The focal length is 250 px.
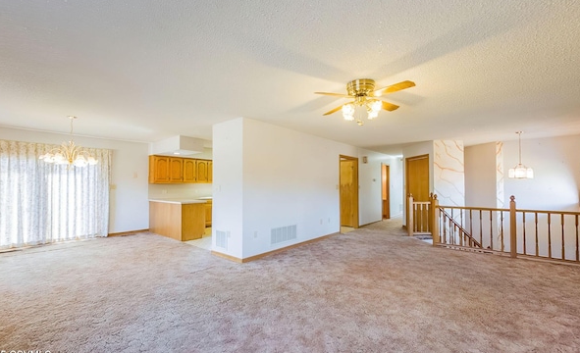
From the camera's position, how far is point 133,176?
6503 mm

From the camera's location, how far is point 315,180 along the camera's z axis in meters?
5.54

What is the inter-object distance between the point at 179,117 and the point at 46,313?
288 cm

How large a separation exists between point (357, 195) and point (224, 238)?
170 inches

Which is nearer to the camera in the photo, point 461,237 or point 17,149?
point 17,149

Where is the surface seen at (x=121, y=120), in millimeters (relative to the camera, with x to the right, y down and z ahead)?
(-2878, -958, 4172)

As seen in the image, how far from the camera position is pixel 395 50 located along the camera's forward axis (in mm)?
2004

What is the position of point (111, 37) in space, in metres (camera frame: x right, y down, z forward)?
(-1.32, -1.02, 1.81)

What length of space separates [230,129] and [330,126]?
182cm

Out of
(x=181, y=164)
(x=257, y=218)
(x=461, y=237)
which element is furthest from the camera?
(x=181, y=164)

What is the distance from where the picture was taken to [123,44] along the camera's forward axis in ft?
6.24

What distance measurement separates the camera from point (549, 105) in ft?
11.2

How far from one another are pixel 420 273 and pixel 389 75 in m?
2.71

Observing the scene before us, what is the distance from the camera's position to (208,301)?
2636 millimetres

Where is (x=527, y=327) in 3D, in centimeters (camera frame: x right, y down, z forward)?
(209, 133, 215)

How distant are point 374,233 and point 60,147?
7450mm

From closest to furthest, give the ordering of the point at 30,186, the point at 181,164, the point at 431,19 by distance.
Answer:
the point at 431,19 < the point at 30,186 < the point at 181,164

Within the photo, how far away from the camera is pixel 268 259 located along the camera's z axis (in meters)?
4.12

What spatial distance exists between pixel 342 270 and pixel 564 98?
363 cm

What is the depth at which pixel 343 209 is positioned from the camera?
7.58 metres

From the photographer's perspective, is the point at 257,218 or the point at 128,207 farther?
the point at 128,207

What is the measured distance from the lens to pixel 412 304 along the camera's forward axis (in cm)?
256

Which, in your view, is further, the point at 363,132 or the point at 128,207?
the point at 128,207
